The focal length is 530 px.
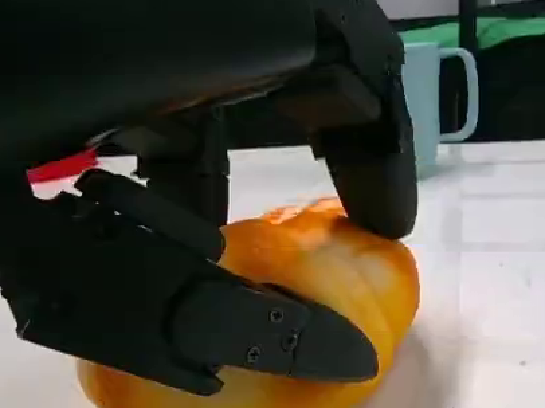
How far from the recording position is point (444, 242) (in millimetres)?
264

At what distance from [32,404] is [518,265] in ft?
0.653

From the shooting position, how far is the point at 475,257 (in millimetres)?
243

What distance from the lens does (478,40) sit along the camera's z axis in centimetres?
65.7

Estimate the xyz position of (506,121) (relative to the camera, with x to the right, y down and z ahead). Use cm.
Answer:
(29.4, -10.5, 64.0)

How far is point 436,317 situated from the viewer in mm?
196

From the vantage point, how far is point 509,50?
635 mm

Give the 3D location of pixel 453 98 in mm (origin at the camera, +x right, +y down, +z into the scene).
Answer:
(240, -141, 684)

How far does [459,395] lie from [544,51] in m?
0.599

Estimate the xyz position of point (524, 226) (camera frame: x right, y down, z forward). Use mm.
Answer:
(136, 12, 273)

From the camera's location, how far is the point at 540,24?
63.5 cm

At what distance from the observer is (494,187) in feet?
1.116

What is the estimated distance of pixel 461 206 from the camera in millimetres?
313

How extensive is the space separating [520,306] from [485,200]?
0.136 m

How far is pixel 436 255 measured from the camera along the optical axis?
25.0 centimetres
